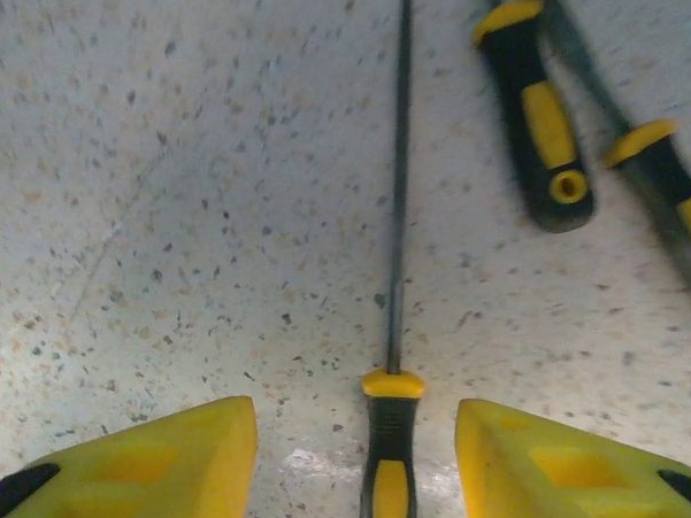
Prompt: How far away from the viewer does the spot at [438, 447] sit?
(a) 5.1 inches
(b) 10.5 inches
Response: a

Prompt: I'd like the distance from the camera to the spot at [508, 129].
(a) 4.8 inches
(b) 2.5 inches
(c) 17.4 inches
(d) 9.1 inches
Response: a

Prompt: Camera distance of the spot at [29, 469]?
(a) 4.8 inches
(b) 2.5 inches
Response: b

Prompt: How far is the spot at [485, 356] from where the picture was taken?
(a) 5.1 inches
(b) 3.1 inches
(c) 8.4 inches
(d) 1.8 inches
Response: a

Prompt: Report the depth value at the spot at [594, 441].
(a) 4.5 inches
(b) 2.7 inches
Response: b

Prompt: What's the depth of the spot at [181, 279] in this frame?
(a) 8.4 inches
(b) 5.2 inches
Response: b

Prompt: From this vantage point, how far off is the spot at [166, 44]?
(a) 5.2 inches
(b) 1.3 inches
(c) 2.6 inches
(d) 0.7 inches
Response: a

